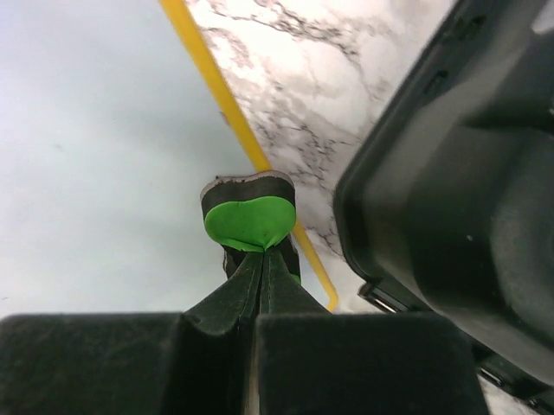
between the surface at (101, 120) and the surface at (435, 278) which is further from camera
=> The surface at (101, 120), by depth.
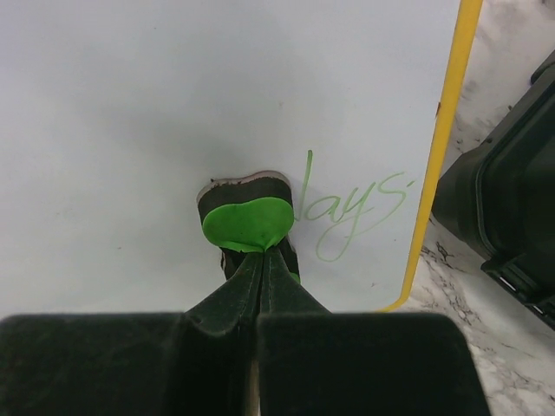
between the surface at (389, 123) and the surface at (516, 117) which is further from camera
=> The surface at (516, 117), by depth.
